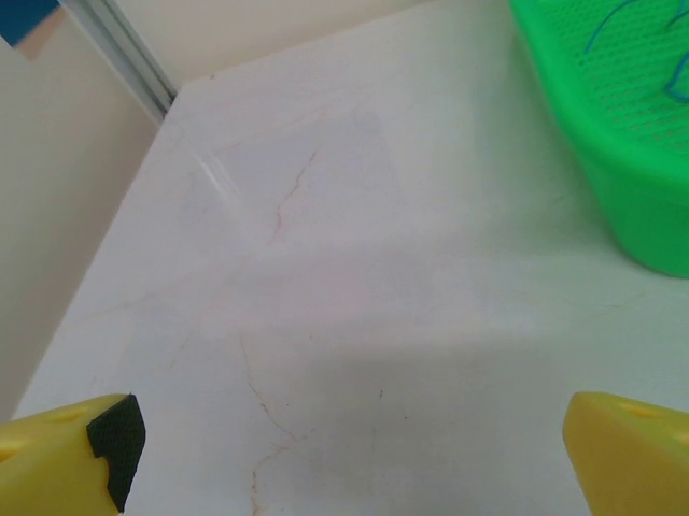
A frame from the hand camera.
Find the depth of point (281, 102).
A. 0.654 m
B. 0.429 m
B
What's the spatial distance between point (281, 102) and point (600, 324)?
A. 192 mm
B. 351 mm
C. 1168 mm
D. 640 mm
B
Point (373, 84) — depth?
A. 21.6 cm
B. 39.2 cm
B
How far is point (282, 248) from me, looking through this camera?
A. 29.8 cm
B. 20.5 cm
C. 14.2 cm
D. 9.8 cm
A
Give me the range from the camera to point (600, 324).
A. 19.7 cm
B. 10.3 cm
A
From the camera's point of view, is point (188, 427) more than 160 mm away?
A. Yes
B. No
A
